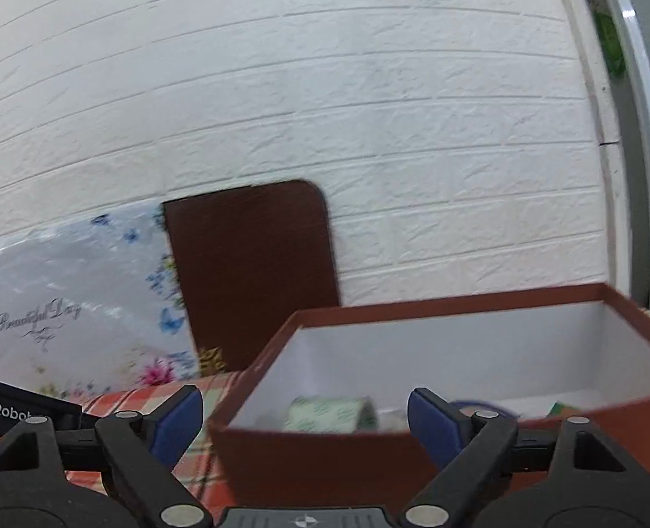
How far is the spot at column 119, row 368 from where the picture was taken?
556mm
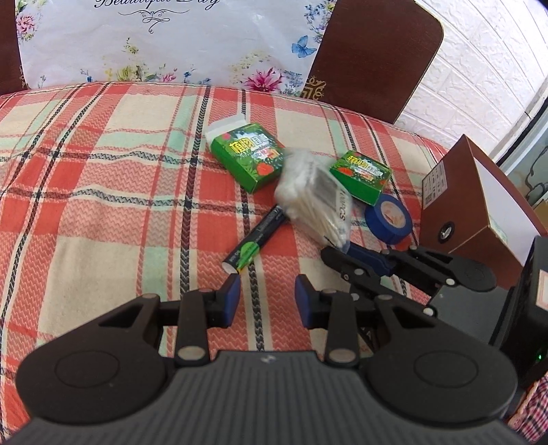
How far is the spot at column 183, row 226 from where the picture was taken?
199mm
